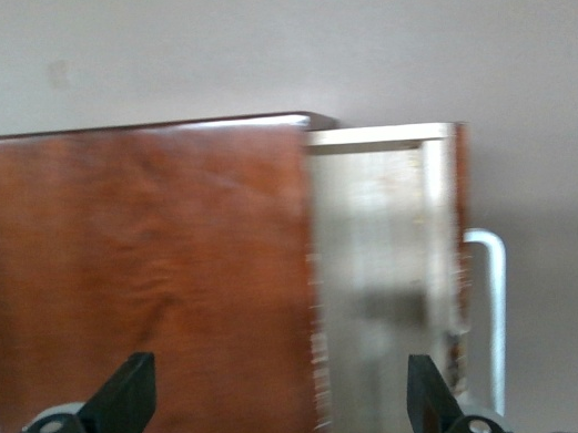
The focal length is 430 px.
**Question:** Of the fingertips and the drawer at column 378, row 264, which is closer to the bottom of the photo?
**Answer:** the fingertips

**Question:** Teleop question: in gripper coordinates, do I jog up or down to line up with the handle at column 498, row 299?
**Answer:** down

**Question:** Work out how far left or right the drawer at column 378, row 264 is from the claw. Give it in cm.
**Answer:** 6.4 right

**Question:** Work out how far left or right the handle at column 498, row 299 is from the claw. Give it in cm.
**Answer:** 21.2 right

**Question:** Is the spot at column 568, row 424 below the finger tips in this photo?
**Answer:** yes

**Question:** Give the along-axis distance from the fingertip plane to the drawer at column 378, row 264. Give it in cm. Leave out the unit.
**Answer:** 17.6

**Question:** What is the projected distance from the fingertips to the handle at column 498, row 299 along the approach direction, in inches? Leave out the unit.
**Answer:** 11.4

